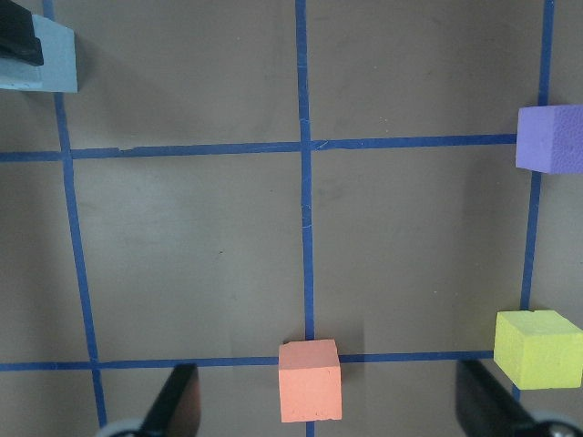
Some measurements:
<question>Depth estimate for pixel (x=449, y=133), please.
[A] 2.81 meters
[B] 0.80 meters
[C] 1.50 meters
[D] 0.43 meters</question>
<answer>D</answer>
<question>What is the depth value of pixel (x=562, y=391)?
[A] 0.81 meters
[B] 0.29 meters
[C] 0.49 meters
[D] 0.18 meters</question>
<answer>C</answer>
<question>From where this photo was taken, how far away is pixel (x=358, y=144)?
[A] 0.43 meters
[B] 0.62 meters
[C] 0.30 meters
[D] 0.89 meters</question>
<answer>A</answer>
